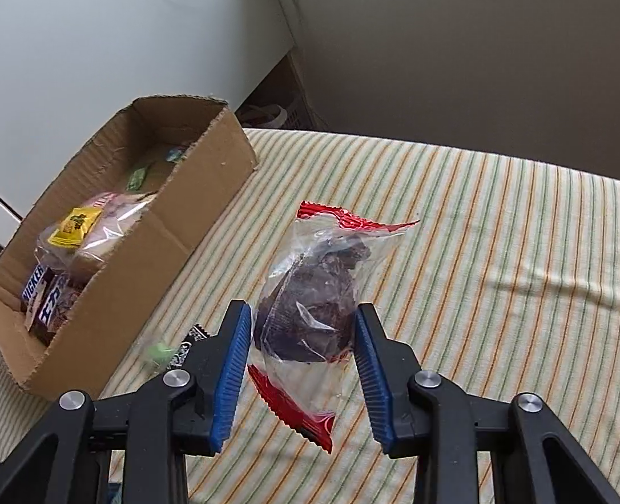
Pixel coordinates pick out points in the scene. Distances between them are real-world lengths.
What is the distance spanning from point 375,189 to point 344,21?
1.712ft

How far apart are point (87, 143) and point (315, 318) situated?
322mm

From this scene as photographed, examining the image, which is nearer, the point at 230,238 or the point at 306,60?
the point at 230,238

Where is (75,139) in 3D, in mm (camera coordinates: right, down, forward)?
(-294, -135, 351)

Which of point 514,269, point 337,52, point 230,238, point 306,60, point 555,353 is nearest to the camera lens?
point 555,353

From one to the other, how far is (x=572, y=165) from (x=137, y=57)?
81.8 cm

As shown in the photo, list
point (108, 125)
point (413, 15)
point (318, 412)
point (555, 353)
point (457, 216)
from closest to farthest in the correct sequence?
point (318, 412) < point (555, 353) < point (457, 216) < point (108, 125) < point (413, 15)

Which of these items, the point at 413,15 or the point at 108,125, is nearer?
the point at 108,125

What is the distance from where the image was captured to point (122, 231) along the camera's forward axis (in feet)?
0.705

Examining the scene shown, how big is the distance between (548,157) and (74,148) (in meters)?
0.833

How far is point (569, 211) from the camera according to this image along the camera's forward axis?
181 millimetres

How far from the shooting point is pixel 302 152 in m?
0.276

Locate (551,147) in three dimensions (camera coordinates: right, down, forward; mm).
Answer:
(494, -199, 569)

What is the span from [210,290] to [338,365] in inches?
5.73

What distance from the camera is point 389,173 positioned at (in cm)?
23.9

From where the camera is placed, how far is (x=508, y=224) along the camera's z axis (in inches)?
7.58

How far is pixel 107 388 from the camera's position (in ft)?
0.686

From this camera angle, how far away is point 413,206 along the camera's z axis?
220 millimetres

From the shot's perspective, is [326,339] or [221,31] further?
[221,31]

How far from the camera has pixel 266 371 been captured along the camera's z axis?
10.6 cm

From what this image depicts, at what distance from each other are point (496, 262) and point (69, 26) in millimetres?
496

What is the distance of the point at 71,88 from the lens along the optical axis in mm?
322

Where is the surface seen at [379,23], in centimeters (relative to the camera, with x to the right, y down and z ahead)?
(13.4, -42.1, 54.3)
